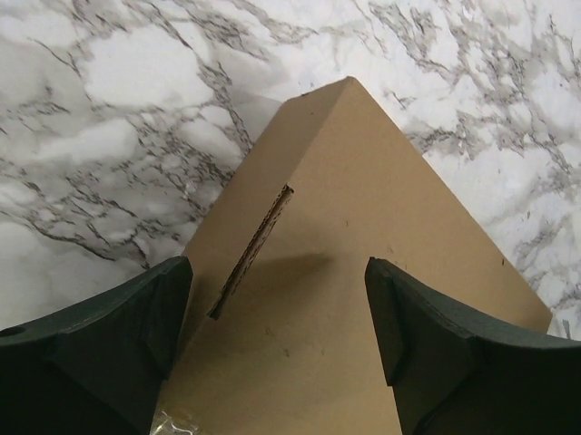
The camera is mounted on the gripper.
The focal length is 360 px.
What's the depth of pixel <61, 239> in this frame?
approx. 15.8 cm
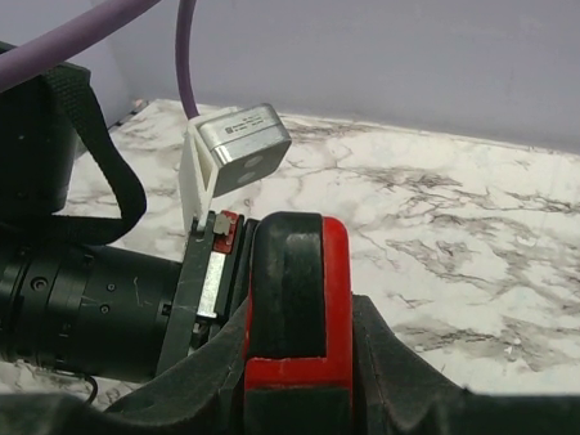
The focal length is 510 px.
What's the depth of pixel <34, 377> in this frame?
approx. 38.3 cm
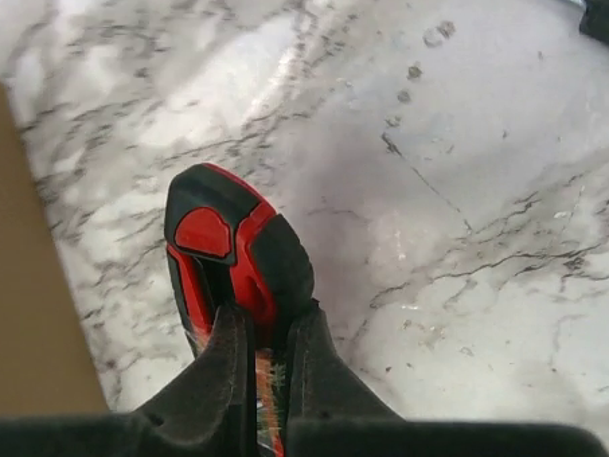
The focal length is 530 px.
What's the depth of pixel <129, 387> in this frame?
approx. 26.2 cm
